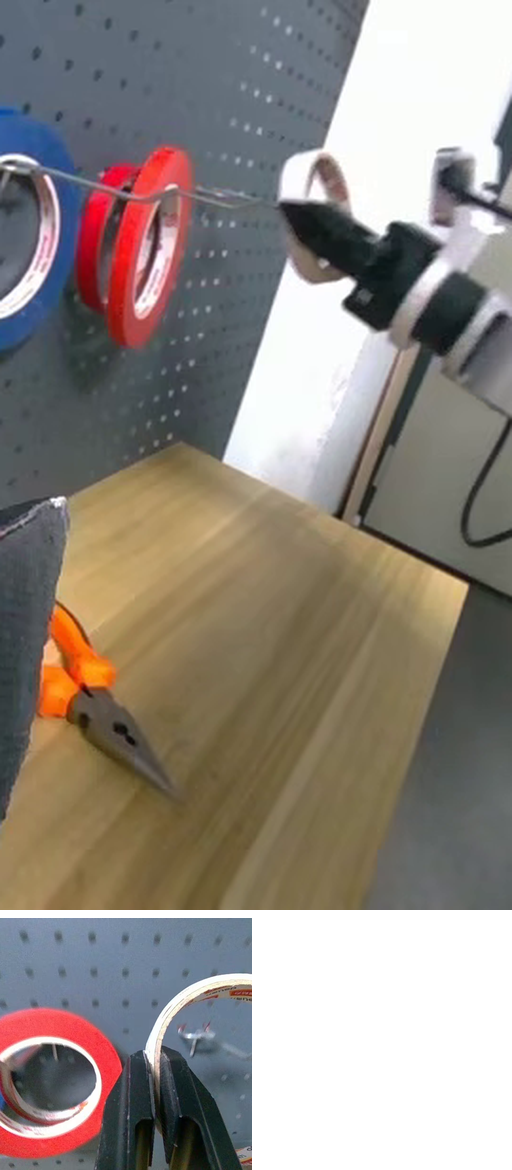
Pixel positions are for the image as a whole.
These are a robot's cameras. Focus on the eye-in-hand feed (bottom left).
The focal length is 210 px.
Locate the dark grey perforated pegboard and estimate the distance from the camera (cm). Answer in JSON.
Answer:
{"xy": [98, 966], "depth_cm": 15.9}

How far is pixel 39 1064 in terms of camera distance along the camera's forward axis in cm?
16.6

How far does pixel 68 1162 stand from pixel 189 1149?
0.200 meters

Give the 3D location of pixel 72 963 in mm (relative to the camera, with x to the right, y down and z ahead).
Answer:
(-41, -61, 157)

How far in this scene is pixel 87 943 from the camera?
6.03 inches

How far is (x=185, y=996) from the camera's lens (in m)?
0.085

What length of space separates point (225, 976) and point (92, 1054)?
0.309 feet

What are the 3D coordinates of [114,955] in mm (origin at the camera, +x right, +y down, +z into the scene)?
(-9, -67, 158)

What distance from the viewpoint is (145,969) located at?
16.3cm

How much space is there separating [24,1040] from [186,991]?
105 millimetres

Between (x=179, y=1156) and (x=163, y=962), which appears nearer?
(x=179, y=1156)

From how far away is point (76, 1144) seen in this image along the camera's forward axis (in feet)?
0.509

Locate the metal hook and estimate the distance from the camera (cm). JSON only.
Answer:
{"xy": [197, 1038], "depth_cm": 17.9}

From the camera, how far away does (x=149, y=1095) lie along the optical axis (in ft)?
0.215

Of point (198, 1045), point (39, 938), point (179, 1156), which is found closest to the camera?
point (179, 1156)

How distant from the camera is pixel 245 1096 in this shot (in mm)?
211

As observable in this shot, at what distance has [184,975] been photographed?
167mm

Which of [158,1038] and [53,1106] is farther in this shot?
[53,1106]

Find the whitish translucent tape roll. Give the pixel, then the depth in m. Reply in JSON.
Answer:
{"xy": [228, 1070], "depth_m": 0.195}

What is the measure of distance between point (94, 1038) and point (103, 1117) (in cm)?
8.6
